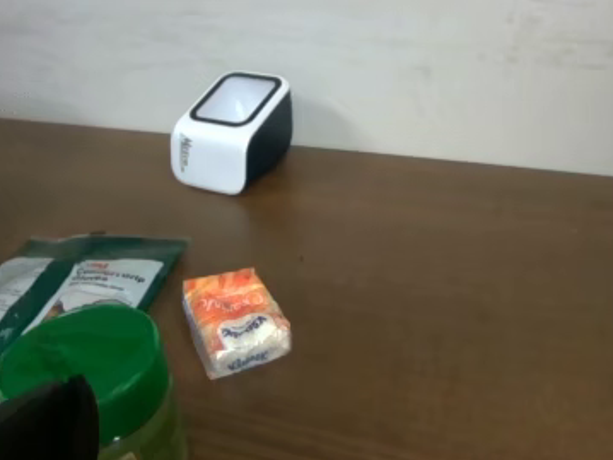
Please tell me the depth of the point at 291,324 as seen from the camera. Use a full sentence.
The picture puts the point at 291,324 at a depth of 38.4 cm.
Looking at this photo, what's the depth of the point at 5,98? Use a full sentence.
The estimated depth of the point at 5,98 from the camera is 76.6 cm.
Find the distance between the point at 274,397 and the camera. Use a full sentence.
The camera sees the point at 274,397 at a depth of 32.8 cm.
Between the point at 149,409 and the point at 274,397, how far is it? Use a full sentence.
distance from the point at 274,397 to the point at 149,409 is roughly 10.0 cm
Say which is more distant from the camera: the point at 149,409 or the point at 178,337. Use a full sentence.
Of the point at 149,409 and the point at 178,337, the one farther from the camera is the point at 178,337.
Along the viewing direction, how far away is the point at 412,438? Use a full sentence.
The picture puts the point at 412,438 at a depth of 29.7 cm.
